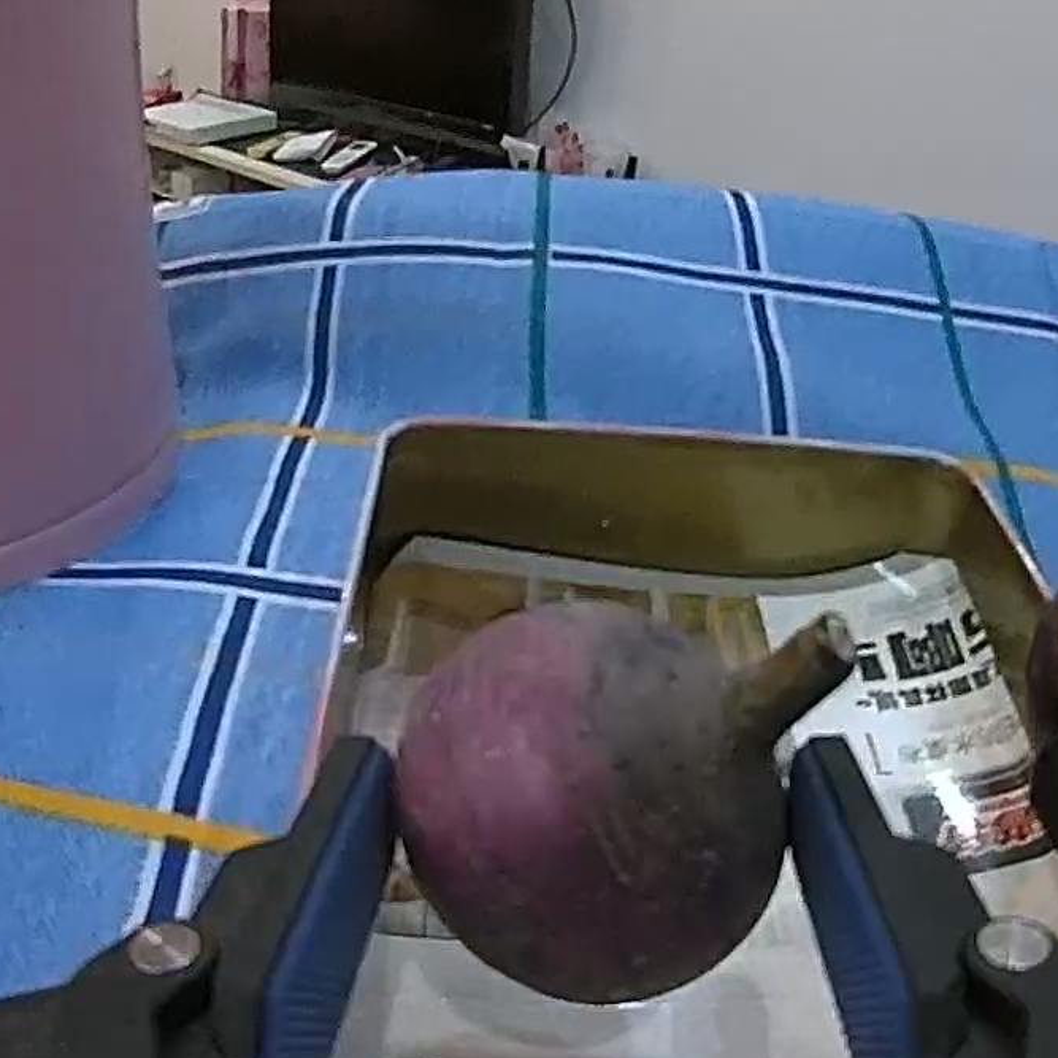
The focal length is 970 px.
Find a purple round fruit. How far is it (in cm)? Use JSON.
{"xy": [587, 778], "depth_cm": 9.8}
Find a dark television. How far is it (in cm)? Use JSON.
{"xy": [402, 5], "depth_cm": 166.9}
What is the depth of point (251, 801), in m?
0.184
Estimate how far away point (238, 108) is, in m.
1.988
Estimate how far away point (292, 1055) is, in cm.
7.3
